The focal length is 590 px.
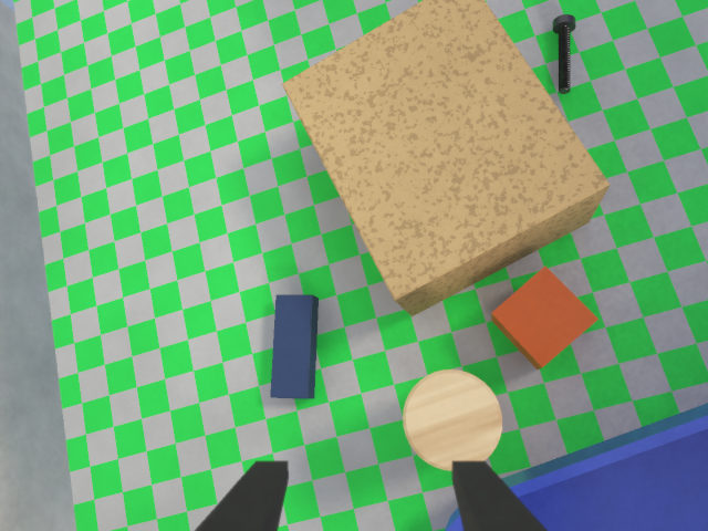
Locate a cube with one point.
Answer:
[542,318]

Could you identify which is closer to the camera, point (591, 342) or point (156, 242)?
point (591, 342)

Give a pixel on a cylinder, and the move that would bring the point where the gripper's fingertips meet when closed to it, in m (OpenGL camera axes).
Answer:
[451,418], offset (0.032, -0.013, -0.090)

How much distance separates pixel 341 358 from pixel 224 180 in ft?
0.413

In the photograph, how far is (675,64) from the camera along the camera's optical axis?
30.2cm

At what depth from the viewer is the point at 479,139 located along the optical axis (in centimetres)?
25.5

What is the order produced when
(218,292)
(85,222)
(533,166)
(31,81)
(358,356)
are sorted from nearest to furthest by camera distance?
1. (533,166)
2. (358,356)
3. (218,292)
4. (85,222)
5. (31,81)

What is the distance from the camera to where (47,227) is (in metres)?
0.368

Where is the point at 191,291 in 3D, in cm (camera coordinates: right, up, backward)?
(-9.2, -1.5, -33.7)

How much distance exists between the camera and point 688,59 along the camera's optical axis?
30.1 centimetres

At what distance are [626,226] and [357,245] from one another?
0.135 metres

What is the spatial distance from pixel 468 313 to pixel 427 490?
0.290 feet

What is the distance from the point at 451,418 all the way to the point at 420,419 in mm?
11

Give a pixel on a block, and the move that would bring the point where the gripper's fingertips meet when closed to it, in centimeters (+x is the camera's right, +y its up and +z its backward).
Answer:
[294, 346], offset (-3.4, 0.1, -17.9)

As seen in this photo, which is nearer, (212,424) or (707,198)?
(707,198)

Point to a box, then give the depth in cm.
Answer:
(445,149), 25.8 cm

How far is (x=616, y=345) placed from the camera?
0.282m

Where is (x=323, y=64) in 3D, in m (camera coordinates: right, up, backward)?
(-0.014, 0.095, -0.280)

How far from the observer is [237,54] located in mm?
363

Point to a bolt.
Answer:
(564,59)

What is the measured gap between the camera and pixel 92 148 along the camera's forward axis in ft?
1.223

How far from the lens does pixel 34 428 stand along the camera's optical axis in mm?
705
